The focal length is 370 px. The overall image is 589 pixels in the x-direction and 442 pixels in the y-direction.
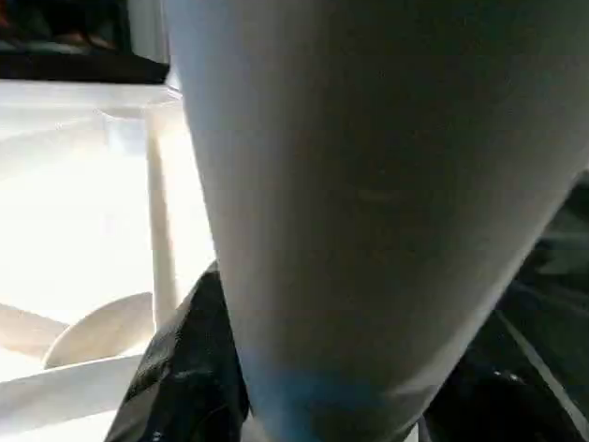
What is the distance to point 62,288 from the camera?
17.7cm

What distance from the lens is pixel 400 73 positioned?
0.125 ft

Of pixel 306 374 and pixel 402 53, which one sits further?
pixel 306 374

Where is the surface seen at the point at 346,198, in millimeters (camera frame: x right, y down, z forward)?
(6, -3, 46)

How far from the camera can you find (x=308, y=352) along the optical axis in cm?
6.4

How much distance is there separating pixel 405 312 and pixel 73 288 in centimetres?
17.6

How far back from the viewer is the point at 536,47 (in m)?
0.04

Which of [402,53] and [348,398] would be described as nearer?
[402,53]

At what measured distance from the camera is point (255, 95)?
43 millimetres

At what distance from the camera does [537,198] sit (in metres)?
0.05

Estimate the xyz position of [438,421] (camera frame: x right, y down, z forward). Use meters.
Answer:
(0.031, 0.043, 0.078)

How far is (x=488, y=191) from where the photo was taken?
0.144 ft

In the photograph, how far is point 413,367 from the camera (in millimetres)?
65

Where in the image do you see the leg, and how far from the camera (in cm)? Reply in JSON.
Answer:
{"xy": [370, 183], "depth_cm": 4.5}

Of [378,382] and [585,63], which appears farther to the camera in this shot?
[378,382]

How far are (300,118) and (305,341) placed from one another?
38 millimetres
